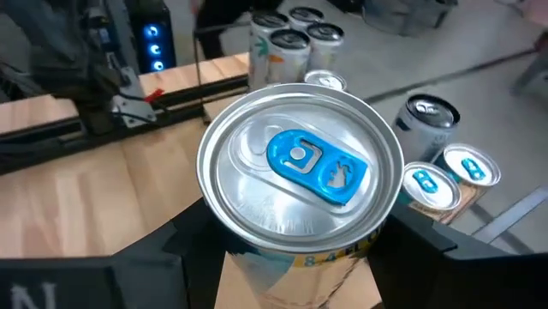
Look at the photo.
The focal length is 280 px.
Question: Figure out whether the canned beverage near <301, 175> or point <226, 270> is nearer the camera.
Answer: That's the canned beverage near <301, 175>.

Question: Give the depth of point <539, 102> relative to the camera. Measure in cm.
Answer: I'd estimate 220.2cm.

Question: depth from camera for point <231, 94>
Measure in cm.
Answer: Looks like 55.0cm.

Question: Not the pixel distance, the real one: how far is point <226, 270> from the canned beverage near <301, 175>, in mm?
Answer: I'd say 327mm.

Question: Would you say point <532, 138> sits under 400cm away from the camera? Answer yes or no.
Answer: yes

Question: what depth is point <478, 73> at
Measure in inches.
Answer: About 96.5in from the camera.

